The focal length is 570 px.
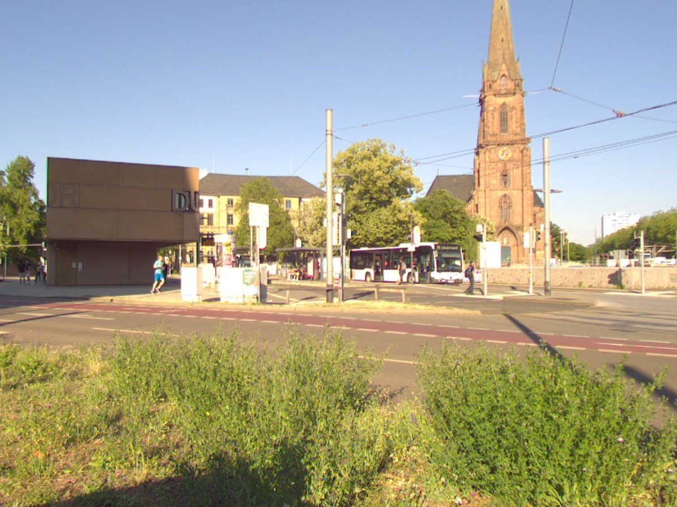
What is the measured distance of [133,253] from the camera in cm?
3770

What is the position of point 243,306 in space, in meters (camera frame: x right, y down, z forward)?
(-3.18, 1.69, 18.53)

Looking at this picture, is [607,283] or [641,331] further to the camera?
[607,283]

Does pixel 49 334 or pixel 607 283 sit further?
pixel 607 283

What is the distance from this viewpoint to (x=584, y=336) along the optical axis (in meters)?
12.5

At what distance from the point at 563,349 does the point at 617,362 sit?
136cm

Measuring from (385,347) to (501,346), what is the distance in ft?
6.86

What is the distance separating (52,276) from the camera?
114 feet

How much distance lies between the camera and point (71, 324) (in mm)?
14185

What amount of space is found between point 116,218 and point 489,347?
2834cm

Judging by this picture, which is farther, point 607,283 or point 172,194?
point 607,283

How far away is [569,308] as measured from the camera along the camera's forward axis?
833 inches

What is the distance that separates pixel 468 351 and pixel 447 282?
2869 cm

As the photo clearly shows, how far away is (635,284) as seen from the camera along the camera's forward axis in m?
37.1

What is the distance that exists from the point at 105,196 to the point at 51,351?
2567 cm

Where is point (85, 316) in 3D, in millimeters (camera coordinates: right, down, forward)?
(-7595, 1825, 16359)

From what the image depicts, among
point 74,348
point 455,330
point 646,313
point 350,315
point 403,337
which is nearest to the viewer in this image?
point 74,348

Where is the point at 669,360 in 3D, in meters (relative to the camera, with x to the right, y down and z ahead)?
(5.15, 1.62, 9.36)

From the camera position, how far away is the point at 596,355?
986cm

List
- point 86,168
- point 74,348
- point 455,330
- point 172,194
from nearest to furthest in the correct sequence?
point 74,348, point 455,330, point 86,168, point 172,194

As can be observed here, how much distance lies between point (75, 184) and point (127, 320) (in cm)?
2088

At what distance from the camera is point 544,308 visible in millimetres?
21607

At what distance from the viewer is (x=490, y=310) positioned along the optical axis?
799 inches
